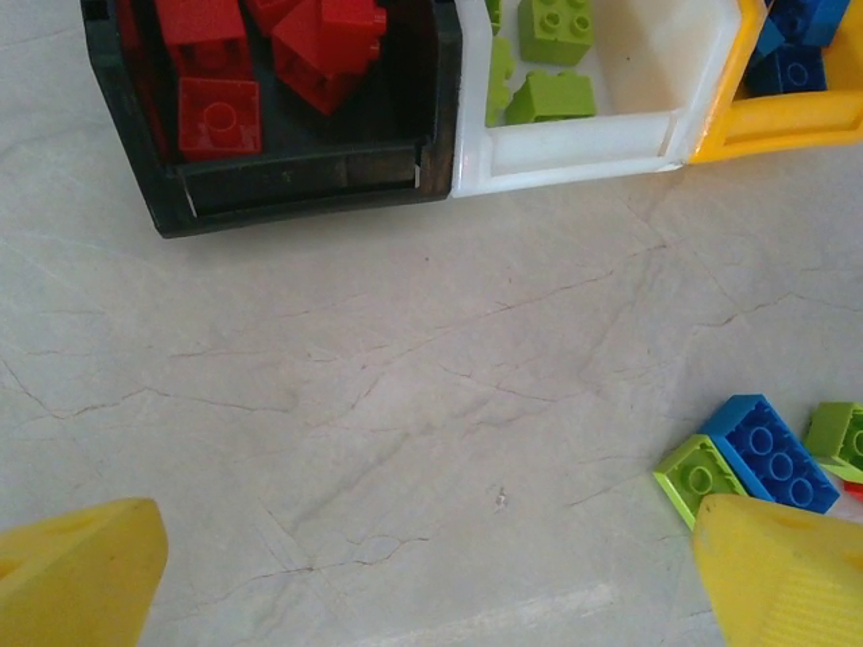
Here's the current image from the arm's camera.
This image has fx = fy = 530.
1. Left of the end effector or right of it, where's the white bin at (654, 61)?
Right
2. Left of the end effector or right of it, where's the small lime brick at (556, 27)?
Right
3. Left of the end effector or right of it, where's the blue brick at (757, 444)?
Right
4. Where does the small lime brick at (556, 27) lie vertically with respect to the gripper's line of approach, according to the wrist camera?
91 mm up
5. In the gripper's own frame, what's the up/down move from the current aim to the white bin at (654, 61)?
76 mm up
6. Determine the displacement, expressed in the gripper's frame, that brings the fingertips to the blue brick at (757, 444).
163 mm right, 93 mm down, 137 mm forward
